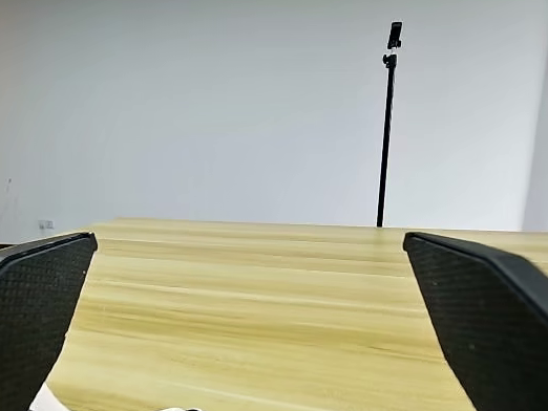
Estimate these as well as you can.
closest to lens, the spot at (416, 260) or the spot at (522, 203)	the spot at (416, 260)
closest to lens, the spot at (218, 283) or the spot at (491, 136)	the spot at (218, 283)
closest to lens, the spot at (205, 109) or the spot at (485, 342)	the spot at (485, 342)
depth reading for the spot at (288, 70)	1.9 metres
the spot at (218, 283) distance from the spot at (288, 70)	1.7 metres
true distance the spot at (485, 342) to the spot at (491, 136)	2.2 metres
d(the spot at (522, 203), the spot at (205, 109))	1.9 metres
